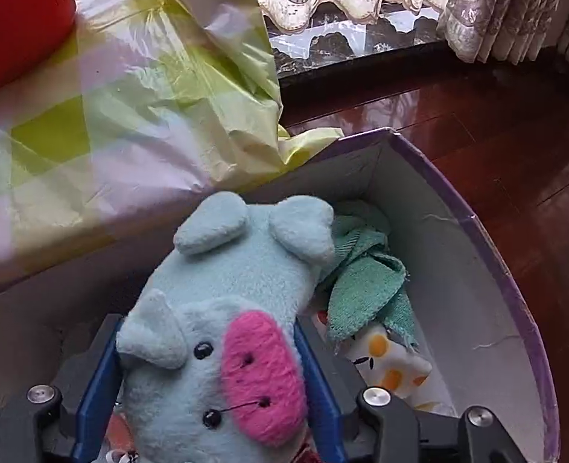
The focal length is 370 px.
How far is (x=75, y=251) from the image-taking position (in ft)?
0.553

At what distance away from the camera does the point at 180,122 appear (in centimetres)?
18.8

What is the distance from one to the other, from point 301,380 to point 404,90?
1140 millimetres

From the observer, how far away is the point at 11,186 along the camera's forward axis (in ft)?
0.573

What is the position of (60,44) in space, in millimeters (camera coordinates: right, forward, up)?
(-174, 233, 155)

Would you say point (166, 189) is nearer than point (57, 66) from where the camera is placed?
Yes

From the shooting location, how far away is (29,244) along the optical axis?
0.524 ft

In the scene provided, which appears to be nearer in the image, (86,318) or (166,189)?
(166,189)

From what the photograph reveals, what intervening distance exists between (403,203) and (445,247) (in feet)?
0.138

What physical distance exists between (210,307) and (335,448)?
0.054 metres

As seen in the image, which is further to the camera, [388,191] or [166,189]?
[388,191]

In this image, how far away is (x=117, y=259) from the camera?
0.736 feet

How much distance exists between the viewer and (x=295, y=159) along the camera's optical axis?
0.190 metres

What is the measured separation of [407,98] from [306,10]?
39.7 centimetres

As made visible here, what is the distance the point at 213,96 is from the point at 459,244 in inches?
6.76

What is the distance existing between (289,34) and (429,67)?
500 mm

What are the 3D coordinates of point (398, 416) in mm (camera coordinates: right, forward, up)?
(28, 74, -41)

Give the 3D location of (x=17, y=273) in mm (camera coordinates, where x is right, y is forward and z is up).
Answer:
(-144, 163, -24)

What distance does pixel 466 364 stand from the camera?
0.234m

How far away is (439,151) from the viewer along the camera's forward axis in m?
0.966

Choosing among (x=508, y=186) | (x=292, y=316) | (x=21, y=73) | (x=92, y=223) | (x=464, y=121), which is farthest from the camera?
(x=464, y=121)

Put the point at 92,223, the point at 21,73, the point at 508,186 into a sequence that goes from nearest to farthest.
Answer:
the point at 92,223
the point at 21,73
the point at 508,186

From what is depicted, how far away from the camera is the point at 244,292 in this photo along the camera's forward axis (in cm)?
11.2
